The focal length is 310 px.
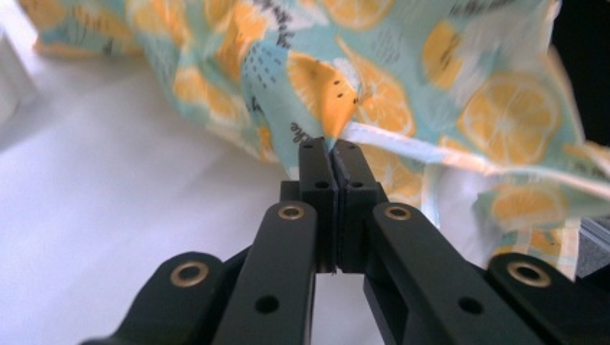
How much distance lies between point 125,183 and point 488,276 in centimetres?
17.2

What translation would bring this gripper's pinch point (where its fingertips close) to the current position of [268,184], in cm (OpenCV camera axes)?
(-2.7, 1.2, 8.4)

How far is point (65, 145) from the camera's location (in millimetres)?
170

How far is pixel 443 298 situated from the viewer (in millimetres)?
52

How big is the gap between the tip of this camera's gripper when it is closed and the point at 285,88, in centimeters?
3.8

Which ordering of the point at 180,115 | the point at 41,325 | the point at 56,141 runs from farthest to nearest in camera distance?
the point at 180,115, the point at 56,141, the point at 41,325

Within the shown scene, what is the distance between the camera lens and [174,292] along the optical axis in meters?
0.055

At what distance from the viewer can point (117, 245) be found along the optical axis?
150mm

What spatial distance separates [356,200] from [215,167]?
125 millimetres

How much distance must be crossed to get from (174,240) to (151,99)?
10.0cm

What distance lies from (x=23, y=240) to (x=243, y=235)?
99 mm

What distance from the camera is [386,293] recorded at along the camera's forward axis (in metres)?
0.075

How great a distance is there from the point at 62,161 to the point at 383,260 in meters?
0.177

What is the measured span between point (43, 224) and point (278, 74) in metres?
0.131

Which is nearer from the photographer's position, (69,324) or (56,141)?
(69,324)

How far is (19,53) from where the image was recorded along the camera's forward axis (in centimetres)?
19.6

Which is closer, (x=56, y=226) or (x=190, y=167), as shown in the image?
(x=56, y=226)

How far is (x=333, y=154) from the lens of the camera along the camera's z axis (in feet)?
0.359

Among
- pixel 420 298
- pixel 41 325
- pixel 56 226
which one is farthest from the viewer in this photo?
pixel 56 226

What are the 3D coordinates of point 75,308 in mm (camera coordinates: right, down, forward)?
(-98, 58, 132)

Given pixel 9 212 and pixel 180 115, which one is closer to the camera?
pixel 9 212

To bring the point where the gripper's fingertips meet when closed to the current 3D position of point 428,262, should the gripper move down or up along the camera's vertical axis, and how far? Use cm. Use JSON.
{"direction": "down", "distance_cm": 2.2}

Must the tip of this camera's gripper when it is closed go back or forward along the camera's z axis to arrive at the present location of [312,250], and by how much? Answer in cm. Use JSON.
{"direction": "back", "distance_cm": 4.3}

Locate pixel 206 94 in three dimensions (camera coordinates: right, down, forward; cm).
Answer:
(-5.1, -4.0, 16.0)

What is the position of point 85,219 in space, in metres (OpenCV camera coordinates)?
(-0.108, 0.023, 0.153)

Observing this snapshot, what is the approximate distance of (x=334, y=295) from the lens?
164mm

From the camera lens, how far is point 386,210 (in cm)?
7.8
